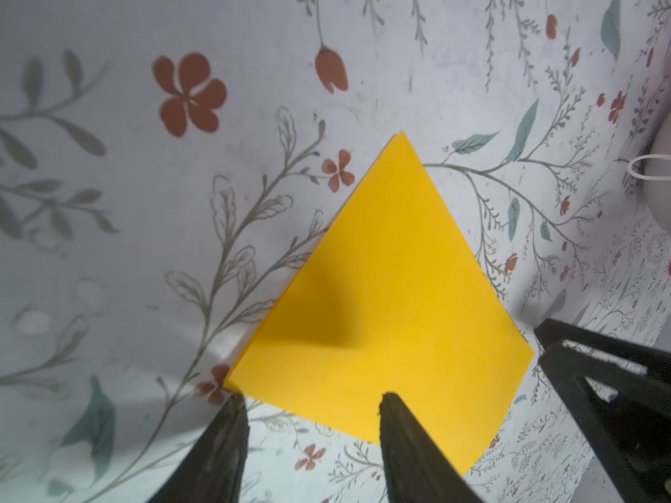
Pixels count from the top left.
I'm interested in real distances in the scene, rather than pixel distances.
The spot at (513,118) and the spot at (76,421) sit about 18.5 centimeters from each other.
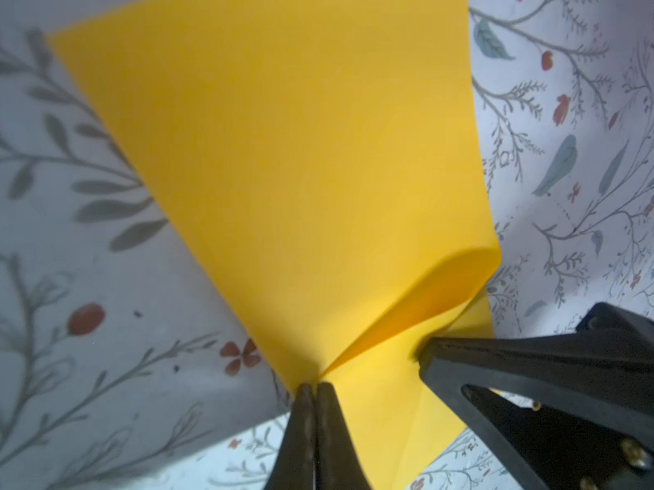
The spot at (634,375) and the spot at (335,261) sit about 10.7 centimeters from each other.
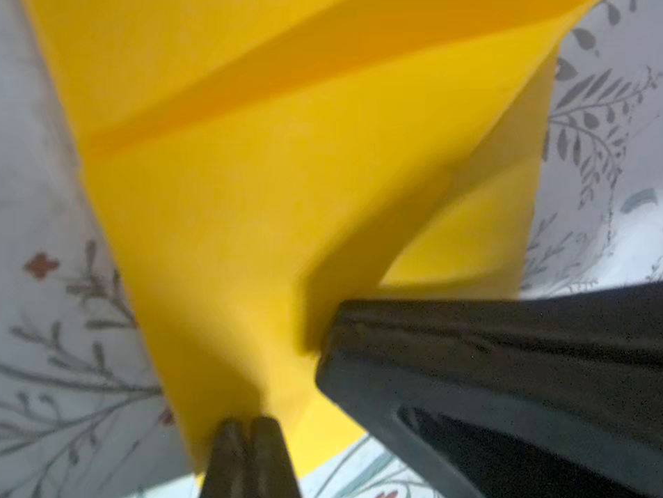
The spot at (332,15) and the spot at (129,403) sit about 6.8 centimeters from each other.
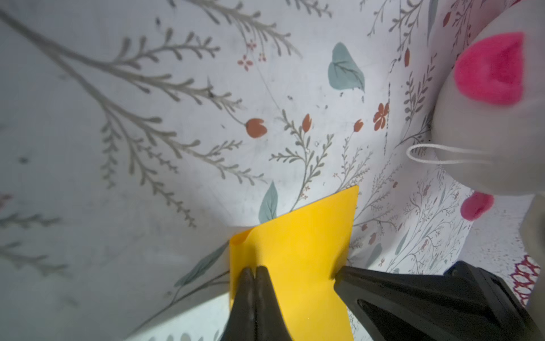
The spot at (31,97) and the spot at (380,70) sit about 14.4 centimeters from each other.
